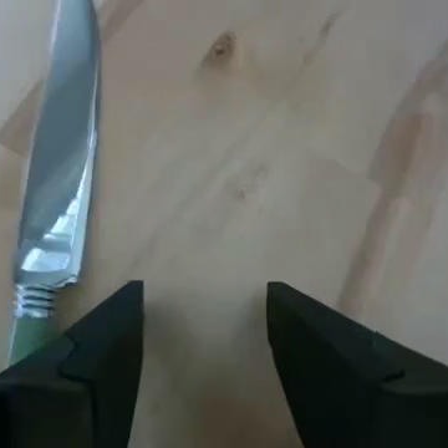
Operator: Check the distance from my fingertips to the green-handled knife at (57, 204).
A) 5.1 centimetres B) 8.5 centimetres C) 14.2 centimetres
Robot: A
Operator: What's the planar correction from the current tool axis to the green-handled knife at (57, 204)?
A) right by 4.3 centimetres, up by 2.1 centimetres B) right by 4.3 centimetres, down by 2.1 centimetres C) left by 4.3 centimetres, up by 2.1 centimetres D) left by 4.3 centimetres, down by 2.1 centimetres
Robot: C
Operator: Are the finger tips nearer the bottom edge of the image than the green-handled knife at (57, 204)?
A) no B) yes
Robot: B
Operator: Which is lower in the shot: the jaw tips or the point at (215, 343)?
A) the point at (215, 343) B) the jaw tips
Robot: A
